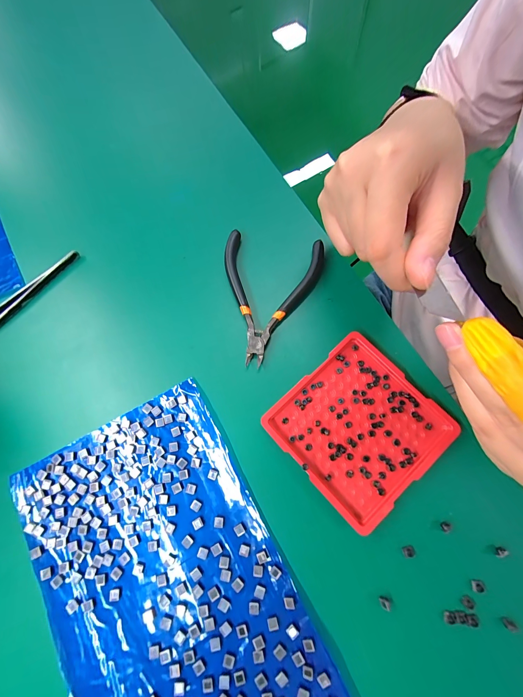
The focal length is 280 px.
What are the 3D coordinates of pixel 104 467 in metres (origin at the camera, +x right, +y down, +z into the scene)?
(-0.115, 0.087, 0.206)

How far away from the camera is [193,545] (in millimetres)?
191

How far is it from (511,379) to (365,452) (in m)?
0.110

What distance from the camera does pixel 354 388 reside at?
212 mm

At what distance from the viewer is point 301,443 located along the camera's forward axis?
0.204m

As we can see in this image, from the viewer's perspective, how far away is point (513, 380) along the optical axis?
0.114 metres

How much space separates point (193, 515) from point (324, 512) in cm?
9.0

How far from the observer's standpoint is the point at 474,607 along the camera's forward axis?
0.579 feet

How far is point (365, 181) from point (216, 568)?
24.8cm

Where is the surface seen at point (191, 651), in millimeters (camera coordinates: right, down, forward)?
(-44, 189, 176)

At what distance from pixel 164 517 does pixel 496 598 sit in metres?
0.219

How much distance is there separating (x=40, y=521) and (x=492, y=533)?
307 mm

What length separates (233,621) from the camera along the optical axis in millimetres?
179

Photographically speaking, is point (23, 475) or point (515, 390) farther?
point (23, 475)

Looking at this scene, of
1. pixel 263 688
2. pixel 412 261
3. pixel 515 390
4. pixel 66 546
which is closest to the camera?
pixel 515 390

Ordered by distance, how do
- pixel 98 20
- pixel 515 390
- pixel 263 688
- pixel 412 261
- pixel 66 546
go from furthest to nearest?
pixel 98 20 > pixel 66 546 > pixel 263 688 > pixel 412 261 > pixel 515 390

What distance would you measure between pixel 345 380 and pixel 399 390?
4.0 cm

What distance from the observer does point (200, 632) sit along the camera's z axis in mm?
177

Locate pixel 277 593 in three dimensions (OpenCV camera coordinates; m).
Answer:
(0.010, 0.156, 0.180)

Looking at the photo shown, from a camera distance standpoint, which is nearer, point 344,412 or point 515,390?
point 515,390

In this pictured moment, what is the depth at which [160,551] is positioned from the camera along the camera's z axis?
19.2 centimetres

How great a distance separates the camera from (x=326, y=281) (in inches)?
9.18
